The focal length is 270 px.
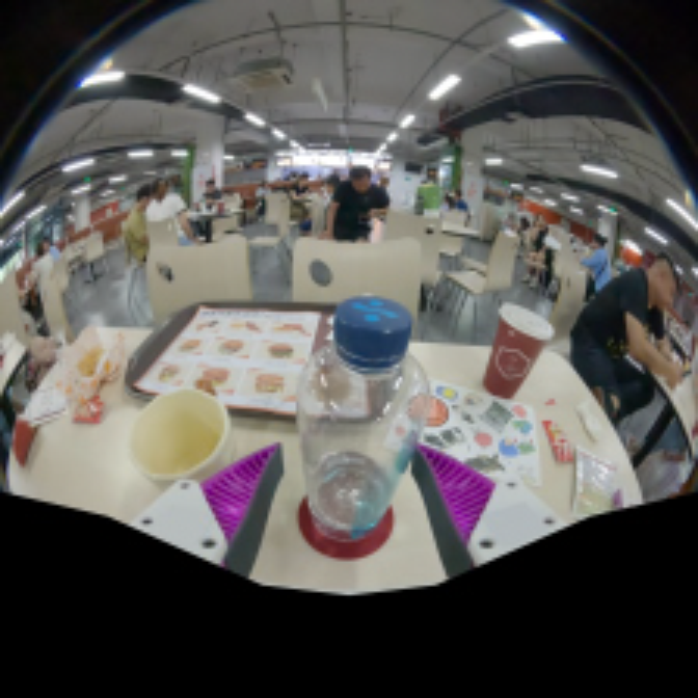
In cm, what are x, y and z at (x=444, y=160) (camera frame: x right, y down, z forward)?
(237.8, -476.7, 540.1)

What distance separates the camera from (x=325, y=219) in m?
2.50

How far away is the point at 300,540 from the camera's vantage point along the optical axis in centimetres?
19.7

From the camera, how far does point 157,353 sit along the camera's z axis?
38.7 centimetres

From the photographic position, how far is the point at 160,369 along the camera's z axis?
36.1 cm

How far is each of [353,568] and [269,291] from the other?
2628mm

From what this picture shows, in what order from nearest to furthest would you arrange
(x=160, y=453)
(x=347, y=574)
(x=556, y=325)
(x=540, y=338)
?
(x=347, y=574) → (x=160, y=453) → (x=540, y=338) → (x=556, y=325)

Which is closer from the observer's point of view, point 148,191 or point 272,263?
point 148,191

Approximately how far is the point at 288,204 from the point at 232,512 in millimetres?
3450

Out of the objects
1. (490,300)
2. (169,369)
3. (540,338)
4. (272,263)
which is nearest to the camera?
(540,338)

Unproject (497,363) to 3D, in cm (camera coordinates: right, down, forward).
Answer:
(21.5, 2.3, 35.9)

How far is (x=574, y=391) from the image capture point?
388 millimetres

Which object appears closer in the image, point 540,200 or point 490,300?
point 490,300

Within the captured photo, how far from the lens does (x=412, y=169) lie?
5.86m

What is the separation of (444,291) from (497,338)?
2.59 m

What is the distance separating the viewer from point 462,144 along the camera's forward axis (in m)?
4.78

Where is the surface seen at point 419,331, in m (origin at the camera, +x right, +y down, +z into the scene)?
(0.565, -0.130, 2.201)

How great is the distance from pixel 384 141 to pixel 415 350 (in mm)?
7462

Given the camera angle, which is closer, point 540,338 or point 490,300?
point 540,338

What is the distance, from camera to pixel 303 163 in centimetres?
585.7

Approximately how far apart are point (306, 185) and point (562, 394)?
460.5 cm

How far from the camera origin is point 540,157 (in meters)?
3.91

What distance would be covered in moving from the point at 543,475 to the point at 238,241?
31.65 inches
